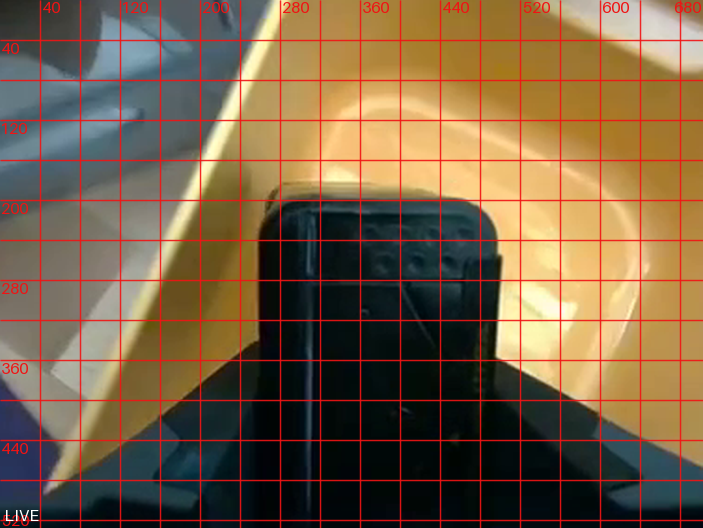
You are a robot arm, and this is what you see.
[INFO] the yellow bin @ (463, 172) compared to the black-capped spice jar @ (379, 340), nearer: the black-capped spice jar
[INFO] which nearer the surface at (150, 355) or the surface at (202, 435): the surface at (202, 435)
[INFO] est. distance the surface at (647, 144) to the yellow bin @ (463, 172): 5.4 cm
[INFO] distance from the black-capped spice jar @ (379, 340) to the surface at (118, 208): 13.6 cm
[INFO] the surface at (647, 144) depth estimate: 18.5 cm
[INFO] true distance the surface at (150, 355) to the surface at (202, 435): 6.0 cm
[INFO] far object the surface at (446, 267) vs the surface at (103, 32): the surface at (103, 32)
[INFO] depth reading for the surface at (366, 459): 8.1 cm
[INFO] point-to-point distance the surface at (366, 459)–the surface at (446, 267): 2.8 cm
